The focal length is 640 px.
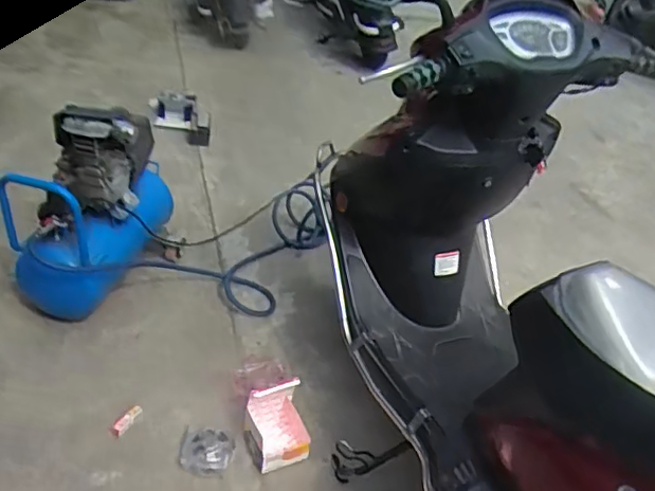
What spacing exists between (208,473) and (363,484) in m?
0.333

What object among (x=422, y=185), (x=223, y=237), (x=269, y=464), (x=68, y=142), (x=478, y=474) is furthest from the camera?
(x=223, y=237)

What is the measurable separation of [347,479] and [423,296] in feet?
1.445

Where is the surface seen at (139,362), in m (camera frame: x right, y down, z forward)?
(-0.473, 0.294, 1.642)

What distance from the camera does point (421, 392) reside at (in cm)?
128.0

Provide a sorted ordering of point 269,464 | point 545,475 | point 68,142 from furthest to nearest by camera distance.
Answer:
point 68,142, point 269,464, point 545,475

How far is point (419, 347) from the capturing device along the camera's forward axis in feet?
4.541

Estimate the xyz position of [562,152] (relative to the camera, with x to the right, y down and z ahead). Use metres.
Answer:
(0.831, -0.328, 2.229)

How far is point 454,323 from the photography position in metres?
1.506

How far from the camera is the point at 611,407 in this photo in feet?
2.892

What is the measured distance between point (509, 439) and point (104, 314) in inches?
44.96

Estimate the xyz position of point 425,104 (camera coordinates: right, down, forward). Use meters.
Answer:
(0.174, -0.249, 1.123)

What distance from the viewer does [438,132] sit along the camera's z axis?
1.183 meters

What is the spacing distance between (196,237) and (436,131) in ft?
3.269

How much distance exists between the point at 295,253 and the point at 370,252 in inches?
20.22

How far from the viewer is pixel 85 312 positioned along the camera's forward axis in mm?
1684

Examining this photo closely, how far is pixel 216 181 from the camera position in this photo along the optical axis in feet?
7.535

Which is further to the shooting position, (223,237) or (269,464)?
(223,237)

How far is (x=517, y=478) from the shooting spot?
1020 millimetres

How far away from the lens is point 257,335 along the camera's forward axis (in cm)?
171.4

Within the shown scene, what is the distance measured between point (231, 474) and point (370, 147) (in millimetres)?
777

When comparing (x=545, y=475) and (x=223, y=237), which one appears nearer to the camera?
(x=545, y=475)

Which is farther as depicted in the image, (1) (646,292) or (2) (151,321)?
(2) (151,321)
